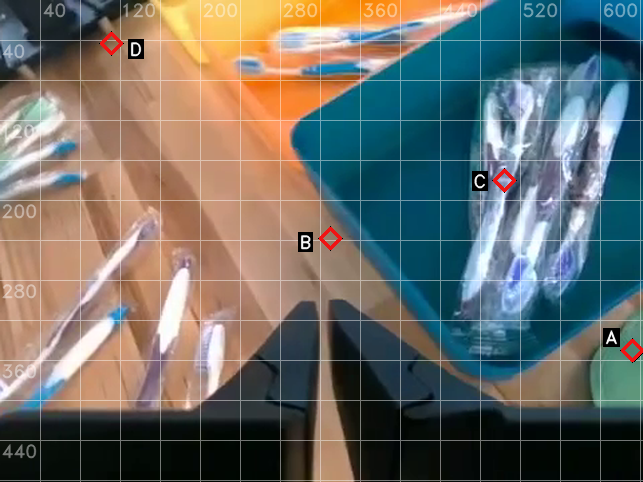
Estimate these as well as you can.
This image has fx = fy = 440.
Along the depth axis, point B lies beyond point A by 6.7 cm.
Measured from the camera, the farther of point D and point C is point D.
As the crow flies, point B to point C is 11.5 cm.
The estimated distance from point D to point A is 53.8 cm.
